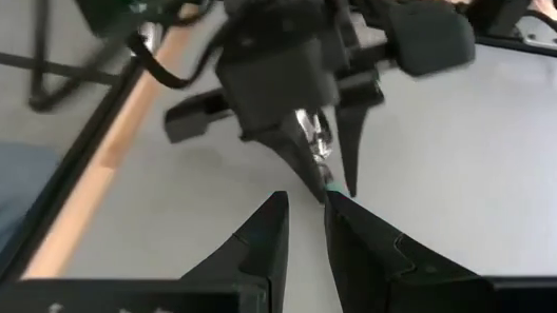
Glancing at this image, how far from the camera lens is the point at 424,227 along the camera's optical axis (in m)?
0.25

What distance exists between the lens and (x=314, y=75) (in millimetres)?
140

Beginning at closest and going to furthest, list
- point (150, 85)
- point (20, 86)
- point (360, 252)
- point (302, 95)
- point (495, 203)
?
point (360, 252) < point (302, 95) < point (495, 203) < point (150, 85) < point (20, 86)

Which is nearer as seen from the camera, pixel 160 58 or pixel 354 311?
pixel 354 311

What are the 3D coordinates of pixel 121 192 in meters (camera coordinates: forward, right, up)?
(0.240, -0.110, -0.025)

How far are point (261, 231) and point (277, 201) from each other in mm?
20

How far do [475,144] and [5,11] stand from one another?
89.43 inches

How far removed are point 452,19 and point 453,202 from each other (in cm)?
15.1

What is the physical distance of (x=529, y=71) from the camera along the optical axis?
38.3 centimetres

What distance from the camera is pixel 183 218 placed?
9.14 inches

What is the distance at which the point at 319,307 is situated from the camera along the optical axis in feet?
0.68

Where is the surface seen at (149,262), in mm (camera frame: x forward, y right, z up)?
(213, -80, -66)

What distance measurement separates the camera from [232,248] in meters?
0.07

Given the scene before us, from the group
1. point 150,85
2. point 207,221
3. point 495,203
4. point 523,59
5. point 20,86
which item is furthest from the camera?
point 20,86

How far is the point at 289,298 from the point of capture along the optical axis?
0.687ft

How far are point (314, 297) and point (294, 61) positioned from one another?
0.480ft

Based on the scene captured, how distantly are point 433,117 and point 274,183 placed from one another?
0.17 meters

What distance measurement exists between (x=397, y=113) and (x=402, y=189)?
3.33 inches

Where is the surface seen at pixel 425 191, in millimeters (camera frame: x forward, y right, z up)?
(268, 116, -27)

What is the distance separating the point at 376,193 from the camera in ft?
0.86

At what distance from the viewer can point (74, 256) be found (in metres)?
0.21

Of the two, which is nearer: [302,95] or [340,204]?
[340,204]

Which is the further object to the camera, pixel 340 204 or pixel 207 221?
pixel 207 221
